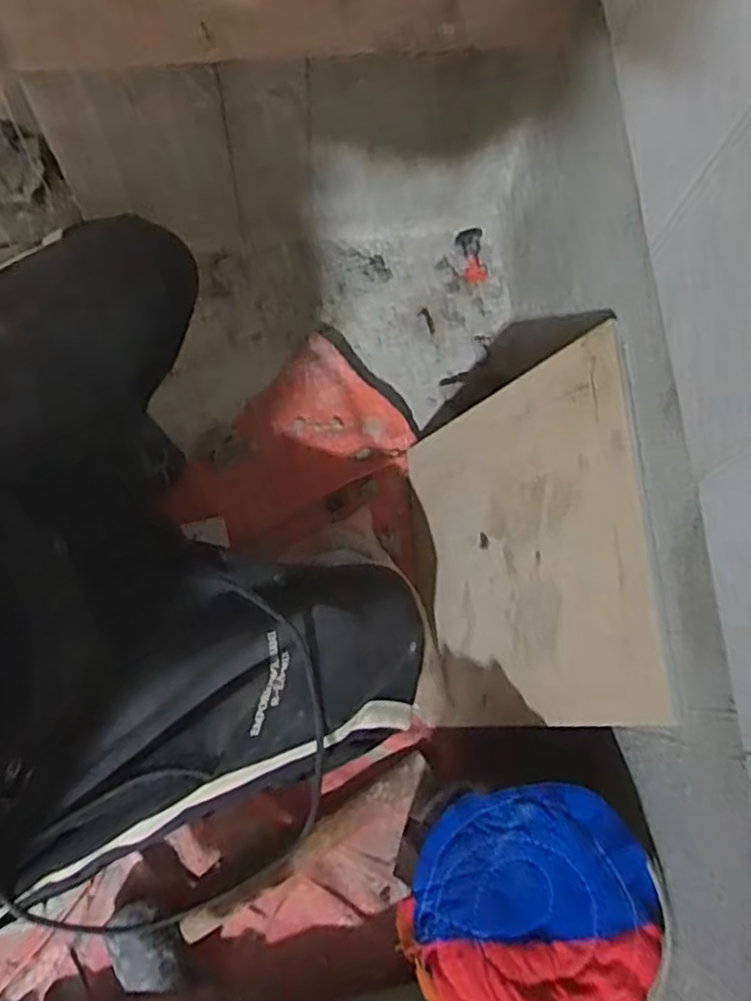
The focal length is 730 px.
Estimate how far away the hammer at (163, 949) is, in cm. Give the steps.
Edge pixels: (108, 957), (420, 785)
True size across the line of sight: about 32.3 cm
Size in pixels = sqrt((420 - 108)^2 + (957 - 785)^2) = 356 px
Distance from the camera = focal length * true size / size in pixels = 730 * 32.3 / 356 = 66.2 cm
